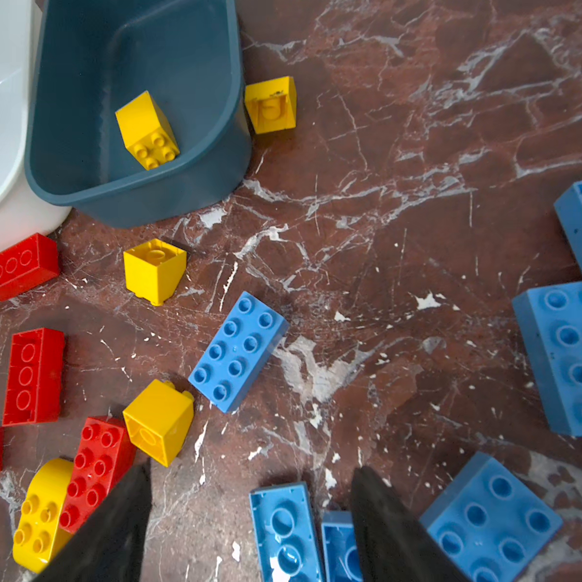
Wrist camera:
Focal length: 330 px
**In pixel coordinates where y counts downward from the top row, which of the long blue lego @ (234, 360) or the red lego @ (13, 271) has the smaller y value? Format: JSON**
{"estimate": "the red lego"}

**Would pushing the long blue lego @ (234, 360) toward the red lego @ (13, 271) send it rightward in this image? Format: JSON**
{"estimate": "no"}

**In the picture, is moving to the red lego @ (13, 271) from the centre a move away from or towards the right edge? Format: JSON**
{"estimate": "away from"}

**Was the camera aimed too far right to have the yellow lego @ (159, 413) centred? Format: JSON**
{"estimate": "yes"}

